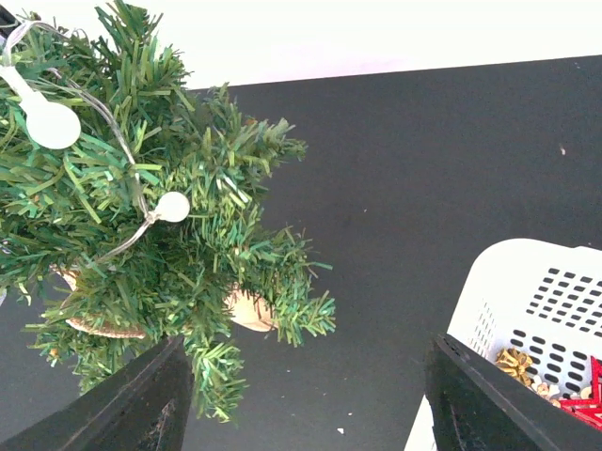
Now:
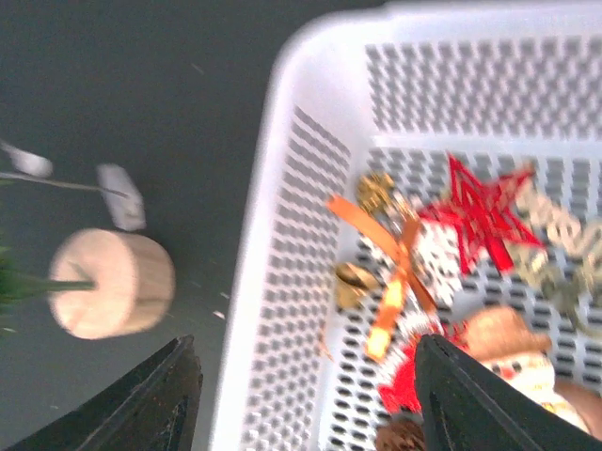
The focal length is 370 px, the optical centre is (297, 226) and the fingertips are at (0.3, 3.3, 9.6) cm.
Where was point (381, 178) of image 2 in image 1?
[521, 357]
